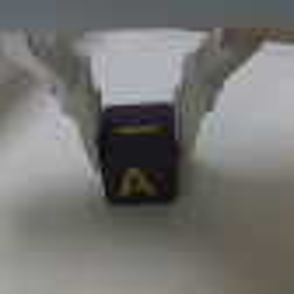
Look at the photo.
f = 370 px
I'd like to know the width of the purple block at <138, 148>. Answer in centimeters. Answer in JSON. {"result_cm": 3.6}
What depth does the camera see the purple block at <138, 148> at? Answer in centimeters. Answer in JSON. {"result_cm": 17.1}
